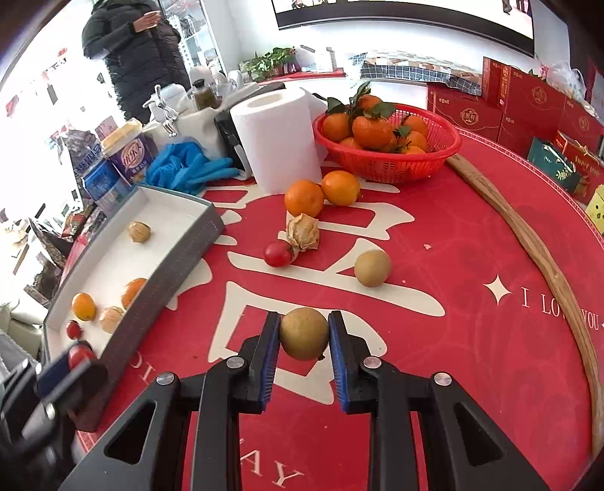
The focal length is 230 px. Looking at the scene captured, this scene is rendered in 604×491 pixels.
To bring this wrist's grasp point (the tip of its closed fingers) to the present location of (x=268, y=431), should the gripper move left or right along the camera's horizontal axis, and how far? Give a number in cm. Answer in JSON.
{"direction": "left", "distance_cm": 2.3}

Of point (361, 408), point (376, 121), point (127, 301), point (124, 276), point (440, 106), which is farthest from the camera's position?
point (440, 106)

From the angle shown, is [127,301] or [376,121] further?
[376,121]

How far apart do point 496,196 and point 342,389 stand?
0.817 ft

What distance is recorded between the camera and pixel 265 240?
0.690 feet

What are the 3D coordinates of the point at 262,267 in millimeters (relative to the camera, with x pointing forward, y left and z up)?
(192, 35, -8)

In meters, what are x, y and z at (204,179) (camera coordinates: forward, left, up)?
(0.269, 0.128, 0.102)

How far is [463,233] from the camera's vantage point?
0.17 meters

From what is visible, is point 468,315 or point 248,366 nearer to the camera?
point 248,366

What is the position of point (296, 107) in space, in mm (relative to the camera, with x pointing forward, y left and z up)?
(177, 7, 135)

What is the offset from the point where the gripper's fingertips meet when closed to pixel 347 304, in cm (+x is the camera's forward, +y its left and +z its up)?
(3.0, -2.9, 0.4)

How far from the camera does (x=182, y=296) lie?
0.19 metres

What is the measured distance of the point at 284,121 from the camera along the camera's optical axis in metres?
0.18

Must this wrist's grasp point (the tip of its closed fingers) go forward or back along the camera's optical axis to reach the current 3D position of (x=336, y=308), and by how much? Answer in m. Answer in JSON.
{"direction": "forward", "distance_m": 0.030}

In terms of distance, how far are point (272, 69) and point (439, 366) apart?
1.99 metres

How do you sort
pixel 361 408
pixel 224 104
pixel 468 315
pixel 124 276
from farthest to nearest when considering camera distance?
1. pixel 224 104
2. pixel 124 276
3. pixel 468 315
4. pixel 361 408

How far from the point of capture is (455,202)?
19.7 centimetres

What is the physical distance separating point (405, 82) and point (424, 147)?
1.30 meters

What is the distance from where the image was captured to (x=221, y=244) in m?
0.22

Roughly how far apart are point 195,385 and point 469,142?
1.372ft

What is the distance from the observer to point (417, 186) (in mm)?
218

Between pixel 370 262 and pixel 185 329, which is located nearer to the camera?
pixel 370 262

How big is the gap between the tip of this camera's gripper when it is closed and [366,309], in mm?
49

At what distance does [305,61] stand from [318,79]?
320 mm

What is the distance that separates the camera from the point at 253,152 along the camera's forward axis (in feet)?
0.69

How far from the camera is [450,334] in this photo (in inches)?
5.11

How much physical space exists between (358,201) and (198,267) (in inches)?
6.59
